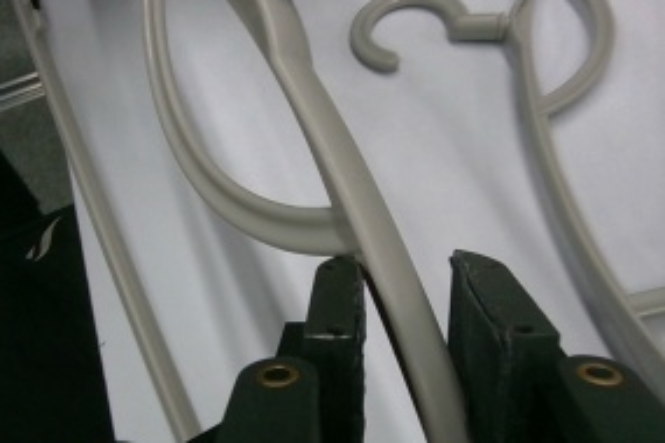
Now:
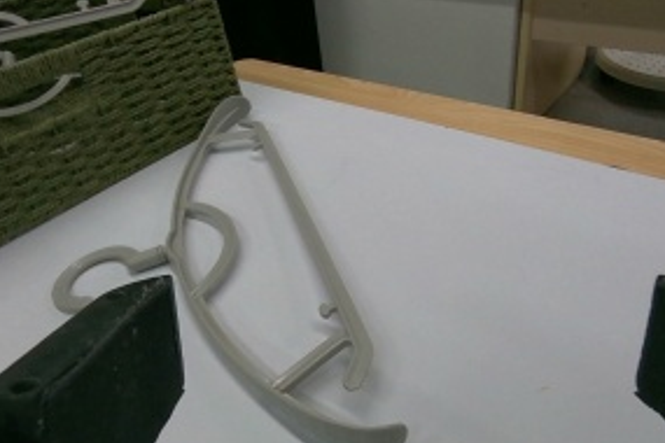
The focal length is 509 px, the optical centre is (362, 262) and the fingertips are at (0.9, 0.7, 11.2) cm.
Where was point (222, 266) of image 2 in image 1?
[583, 84]
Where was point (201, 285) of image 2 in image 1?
[549, 101]
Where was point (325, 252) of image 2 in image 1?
out of view
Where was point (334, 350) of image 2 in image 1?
out of view
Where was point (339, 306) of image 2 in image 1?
out of view
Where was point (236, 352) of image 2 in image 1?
[580, 221]
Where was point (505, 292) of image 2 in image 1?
out of view
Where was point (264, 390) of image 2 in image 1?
[615, 303]
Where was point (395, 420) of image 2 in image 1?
out of view
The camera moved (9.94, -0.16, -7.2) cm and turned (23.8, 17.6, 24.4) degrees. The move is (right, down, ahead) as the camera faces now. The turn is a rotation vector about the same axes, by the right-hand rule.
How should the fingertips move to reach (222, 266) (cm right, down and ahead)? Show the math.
Match in image 1: (583, 84)
Lens distortion: small
Corrected for the turn = (583, 84) rotated by (-23.8, -17.6, -24.4) degrees = (370, 268)
Parallax in x = 370 - 222 = 148 px
Pixels from centre = 370 - 362 = 8 px
Depth = (focal length * move right - pixels from centre * move ahead) / parallax = (509 * 9.94 - 8 * (-7.2)) / 148 = (5059.46 - (-57.6)) / 148 = 5117.06 / 148 = 34.6 cm
Right of the camera = (x - centre x) * depth / focal length = (222 - 362) * 34.6 / 509 = -9.5 cm
Down from the camera = (y - centre y) * depth / focal length = (266 - 262) * 34.6 / 509 = 0.3 cm
Offset = (right, down, depth) - fingertips = (-9.5, 0.3, 34.6) - (0.9, 0.7, 11.2) = (-10.4, -0.4, 23.4) cm
Between the fingers? no
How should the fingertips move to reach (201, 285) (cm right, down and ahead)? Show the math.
Match in image 1: (549, 101)
Lens distortion: small
Corrected for the turn = (549, 101) rotated by (-23.8, -17.6, -24.4) degrees = (350, 291)
Parallax in x = 350 - 201 = 149 px
Pixels from centre = 350 - 362 = -12 px
Depth = (focal length * move right - pixels from centre * move ahead) / parallax = (509 * 9.94 - (-12) * (-7.2)) / 149 = (5059.46 - 86.4) / 149 = 4973.06 / 149 = 33.4 cm
Right of the camera = (x - centre x) * depth / focal length = (201 - 362) * 33.4 / 509 = -10.6 cm
Down from the camera = (y - centre y) * depth / focal length = (285 - 262) * 33.4 / 509 = 1.5 cm
Offset = (right, down, depth) - fingertips = (-10.6, 1.5, 33.4) - (0.9, 0.7, 11.2) = (-11.5, 0.8, 22.2) cm
Between the fingers? no
